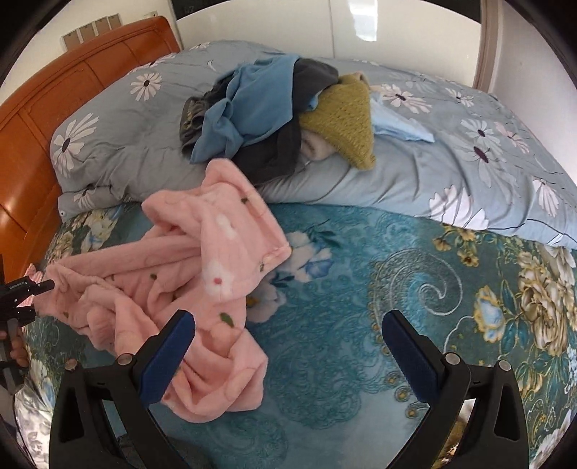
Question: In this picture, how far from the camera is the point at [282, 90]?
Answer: 27 centimetres.

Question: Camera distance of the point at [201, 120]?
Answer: 35 centimetres.

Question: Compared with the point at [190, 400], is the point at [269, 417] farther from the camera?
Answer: Yes.

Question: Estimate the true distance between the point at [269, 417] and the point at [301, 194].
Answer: 30 centimetres.

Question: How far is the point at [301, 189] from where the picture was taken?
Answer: 32 centimetres.

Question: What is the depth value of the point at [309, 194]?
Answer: 33 centimetres.

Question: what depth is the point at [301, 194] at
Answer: 33 centimetres.

